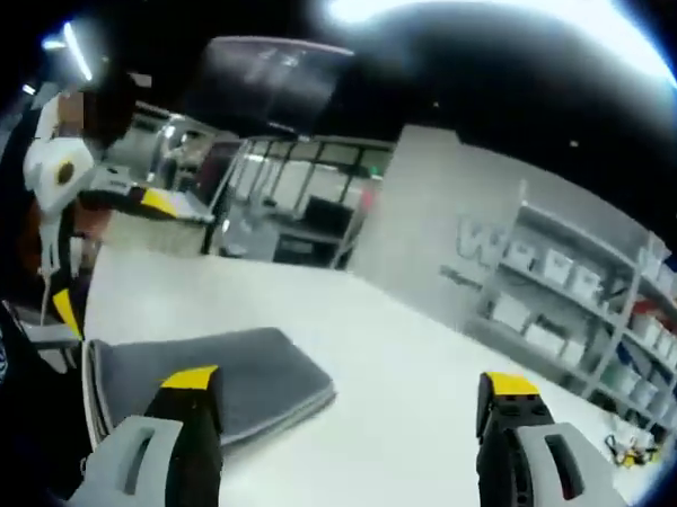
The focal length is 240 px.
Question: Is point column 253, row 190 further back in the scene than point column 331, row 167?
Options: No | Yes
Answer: Yes

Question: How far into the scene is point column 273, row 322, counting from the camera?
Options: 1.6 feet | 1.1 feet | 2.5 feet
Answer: 1.6 feet

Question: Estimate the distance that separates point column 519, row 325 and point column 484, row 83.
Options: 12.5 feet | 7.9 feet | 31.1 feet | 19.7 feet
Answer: 7.9 feet

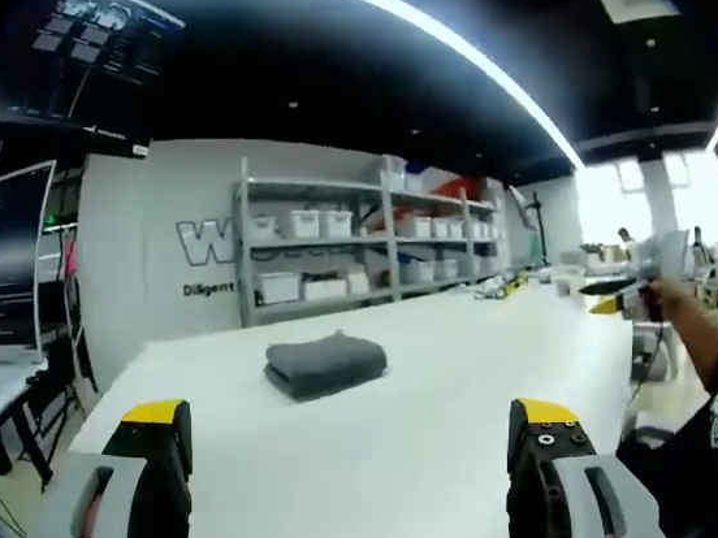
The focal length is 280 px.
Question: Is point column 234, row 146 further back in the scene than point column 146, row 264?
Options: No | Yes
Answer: Yes

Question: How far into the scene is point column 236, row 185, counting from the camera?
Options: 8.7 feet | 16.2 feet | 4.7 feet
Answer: 8.7 feet

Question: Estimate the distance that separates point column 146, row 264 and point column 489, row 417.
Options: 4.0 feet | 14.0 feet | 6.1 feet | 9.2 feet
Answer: 9.2 feet

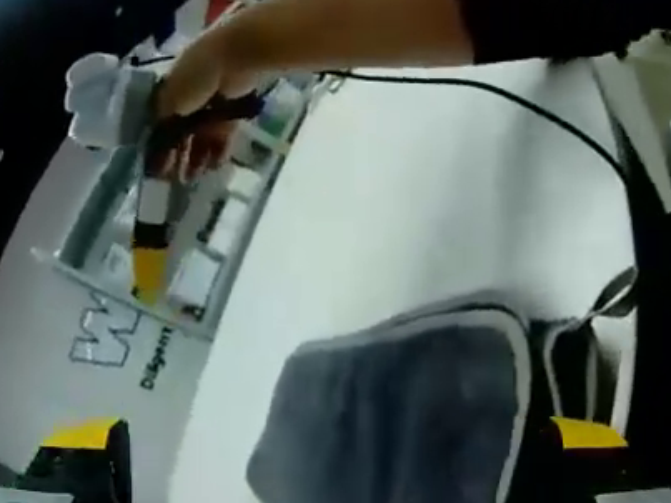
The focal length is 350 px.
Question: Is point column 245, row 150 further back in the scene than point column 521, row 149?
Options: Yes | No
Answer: Yes

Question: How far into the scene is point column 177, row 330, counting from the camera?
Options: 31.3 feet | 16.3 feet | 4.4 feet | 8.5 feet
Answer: 8.5 feet

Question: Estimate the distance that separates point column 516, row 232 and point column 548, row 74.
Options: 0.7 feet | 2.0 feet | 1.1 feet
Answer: 0.7 feet

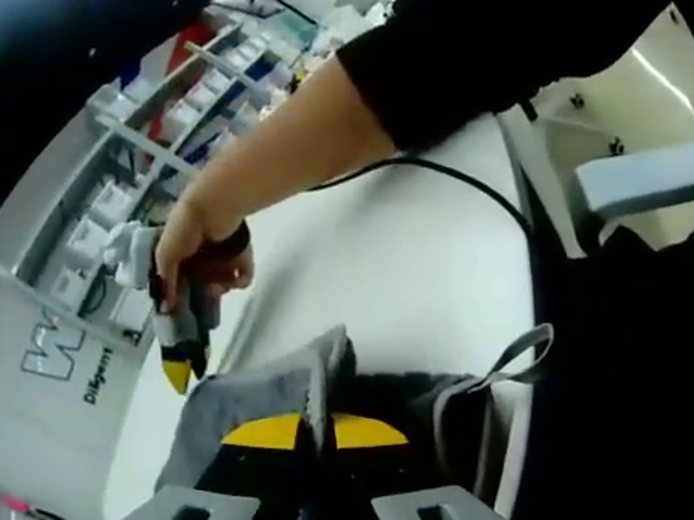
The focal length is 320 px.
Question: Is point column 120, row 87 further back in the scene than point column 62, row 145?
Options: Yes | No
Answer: Yes

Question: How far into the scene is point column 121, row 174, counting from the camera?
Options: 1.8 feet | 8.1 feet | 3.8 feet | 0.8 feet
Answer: 8.1 feet

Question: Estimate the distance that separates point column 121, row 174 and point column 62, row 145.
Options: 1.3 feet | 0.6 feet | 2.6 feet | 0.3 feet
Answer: 2.6 feet

